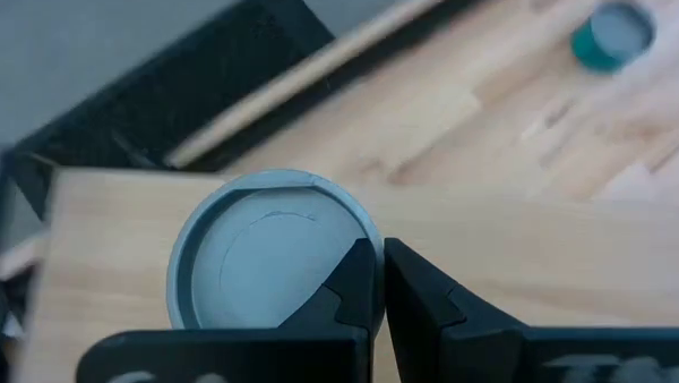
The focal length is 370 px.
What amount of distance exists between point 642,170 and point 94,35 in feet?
5.516

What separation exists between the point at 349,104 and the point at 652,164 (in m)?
0.309

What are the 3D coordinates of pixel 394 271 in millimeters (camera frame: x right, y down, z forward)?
(13, 19, 86)

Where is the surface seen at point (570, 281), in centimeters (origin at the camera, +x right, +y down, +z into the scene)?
(12.4, 4.8, 19.3)

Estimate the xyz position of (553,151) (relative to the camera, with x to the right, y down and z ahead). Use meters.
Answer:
(0.214, -0.040, 0.361)

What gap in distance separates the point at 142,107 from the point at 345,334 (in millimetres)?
725

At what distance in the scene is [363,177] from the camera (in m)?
0.353

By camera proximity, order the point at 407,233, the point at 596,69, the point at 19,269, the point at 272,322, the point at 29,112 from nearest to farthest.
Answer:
1. the point at 272,322
2. the point at 407,233
3. the point at 19,269
4. the point at 596,69
5. the point at 29,112

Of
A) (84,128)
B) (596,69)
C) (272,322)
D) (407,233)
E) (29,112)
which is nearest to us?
(272,322)

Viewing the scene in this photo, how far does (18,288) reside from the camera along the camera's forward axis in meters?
0.300

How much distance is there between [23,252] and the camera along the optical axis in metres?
0.317

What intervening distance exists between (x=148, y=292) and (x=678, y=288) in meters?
0.281

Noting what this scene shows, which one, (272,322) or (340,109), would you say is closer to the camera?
(272,322)

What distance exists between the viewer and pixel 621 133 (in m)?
0.365

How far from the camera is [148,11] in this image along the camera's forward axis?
1394 mm

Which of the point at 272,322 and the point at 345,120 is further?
the point at 345,120

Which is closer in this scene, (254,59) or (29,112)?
(254,59)

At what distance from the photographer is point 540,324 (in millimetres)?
189

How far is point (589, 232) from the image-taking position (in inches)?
7.81

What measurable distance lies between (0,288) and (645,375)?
40.8cm

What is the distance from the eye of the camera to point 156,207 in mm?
200

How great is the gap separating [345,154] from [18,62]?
159.8cm

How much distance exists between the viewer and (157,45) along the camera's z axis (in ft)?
4.443
